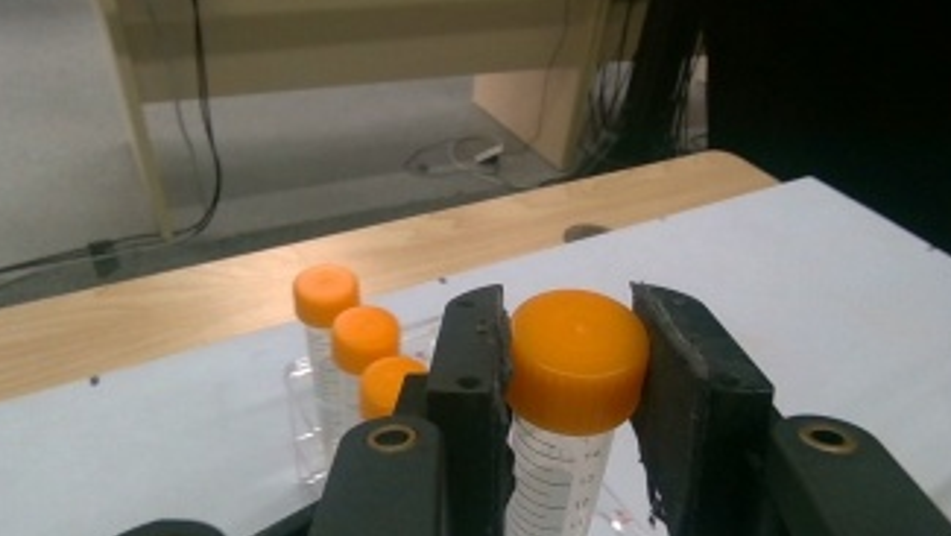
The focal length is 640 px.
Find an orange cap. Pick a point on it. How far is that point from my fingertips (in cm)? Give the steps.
Where the fingertips would meet: at (556, 372), depth ≈ 11.4 cm
Orange cap: at (323, 285), depth ≈ 20.4 cm
Ahead = object depth − fingertip depth = 20.4 − 11.4 = 9.0 cm
Right of the fingertips ≈ -6.7 cm
Down from the fingertips ≈ -2.2 cm
Distance = √(ahead² + right² + down²) = √(9.0² + (-6.7)² + (-2.2)²) = 11.4 cm
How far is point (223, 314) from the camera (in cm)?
39.2
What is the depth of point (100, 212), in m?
1.586
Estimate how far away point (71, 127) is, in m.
1.900
